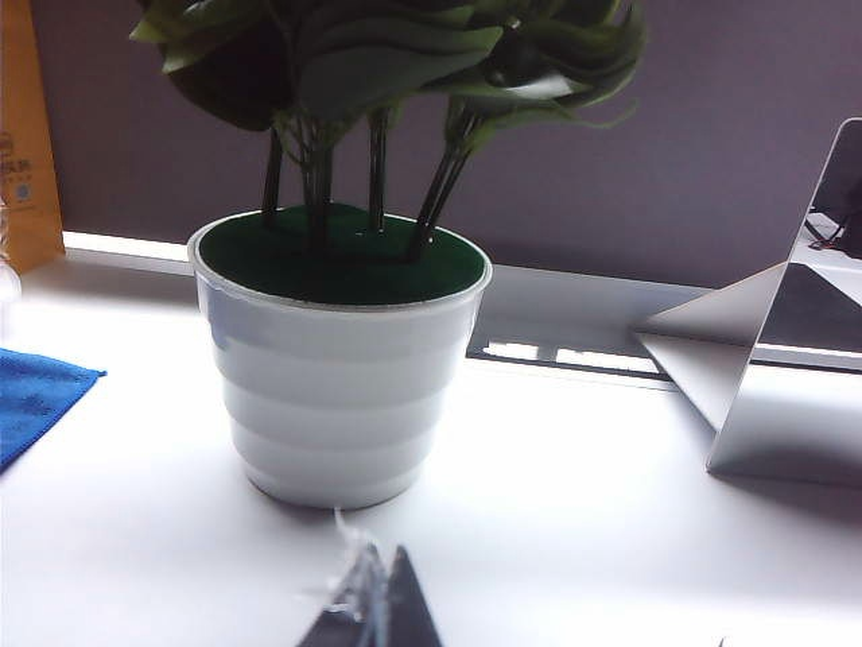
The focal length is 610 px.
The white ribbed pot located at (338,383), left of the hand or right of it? left
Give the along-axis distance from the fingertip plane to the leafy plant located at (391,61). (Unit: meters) 0.165 m
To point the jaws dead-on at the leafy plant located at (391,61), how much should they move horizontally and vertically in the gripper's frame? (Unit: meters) 0.010 m to the left, 0.056 m up
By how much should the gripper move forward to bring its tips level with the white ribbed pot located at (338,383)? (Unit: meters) 0.175 m
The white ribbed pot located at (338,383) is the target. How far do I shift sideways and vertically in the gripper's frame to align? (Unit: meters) 0.042 m to the left, 0.085 m down
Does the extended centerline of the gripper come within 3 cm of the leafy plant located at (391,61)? nope
